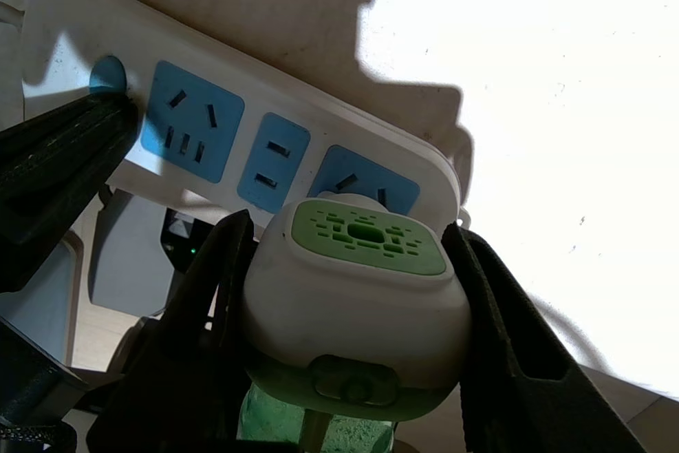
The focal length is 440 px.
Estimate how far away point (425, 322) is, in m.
0.083
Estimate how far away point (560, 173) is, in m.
0.207
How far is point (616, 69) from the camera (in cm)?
18.1
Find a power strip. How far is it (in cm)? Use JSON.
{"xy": [252, 140], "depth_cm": 17.8}
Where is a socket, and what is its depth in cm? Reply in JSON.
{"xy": [280, 145], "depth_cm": 17.8}
